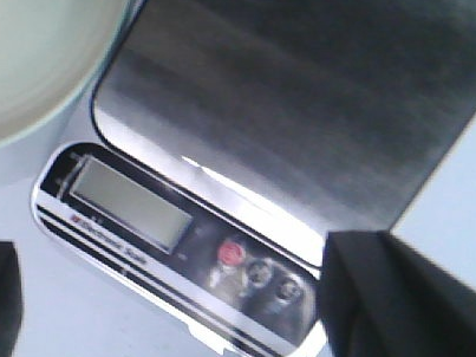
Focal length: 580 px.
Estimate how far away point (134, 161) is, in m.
0.26
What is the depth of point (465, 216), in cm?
27.1
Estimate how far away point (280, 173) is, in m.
0.24
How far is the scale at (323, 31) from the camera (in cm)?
23.5
